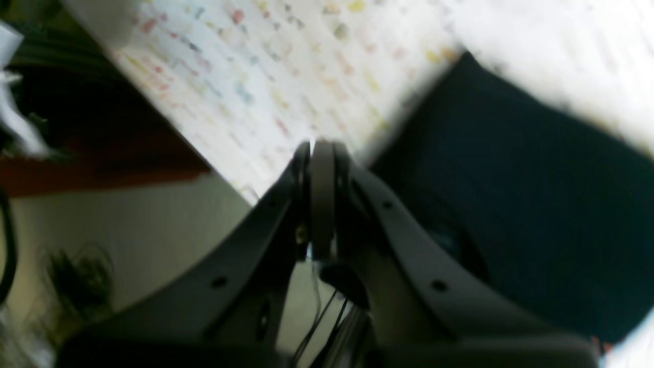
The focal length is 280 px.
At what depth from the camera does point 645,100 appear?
0.568 ft

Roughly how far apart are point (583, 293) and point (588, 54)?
6.60 inches

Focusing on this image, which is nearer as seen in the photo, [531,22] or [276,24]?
[531,22]

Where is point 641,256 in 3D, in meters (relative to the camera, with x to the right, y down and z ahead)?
(0.215, 0.049, 0.187)

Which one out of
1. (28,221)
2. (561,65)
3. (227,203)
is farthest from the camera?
(28,221)

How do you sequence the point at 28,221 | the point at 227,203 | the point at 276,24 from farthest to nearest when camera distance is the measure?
the point at 28,221 > the point at 227,203 > the point at 276,24

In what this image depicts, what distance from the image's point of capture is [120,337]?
0.04 meters

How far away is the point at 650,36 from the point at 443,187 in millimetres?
153

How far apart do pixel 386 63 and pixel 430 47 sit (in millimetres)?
34

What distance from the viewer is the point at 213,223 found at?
1216mm

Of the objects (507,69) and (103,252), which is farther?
(103,252)

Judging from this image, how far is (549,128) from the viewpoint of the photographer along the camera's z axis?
0.633 feet

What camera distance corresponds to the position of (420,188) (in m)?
0.23

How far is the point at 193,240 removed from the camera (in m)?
1.27

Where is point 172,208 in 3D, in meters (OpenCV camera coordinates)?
(-0.706, 0.112, 1.277)

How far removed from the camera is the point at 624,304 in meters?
0.20

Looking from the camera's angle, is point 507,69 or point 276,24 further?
point 276,24

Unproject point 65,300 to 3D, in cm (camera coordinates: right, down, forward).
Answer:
(-159.1, 70.5, 167.7)

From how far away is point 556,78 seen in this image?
0.614 ft

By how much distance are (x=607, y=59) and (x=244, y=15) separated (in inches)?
10.83

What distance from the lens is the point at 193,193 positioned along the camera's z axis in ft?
4.00

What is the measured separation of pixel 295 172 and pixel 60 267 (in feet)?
7.53

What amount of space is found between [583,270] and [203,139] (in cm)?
34.4
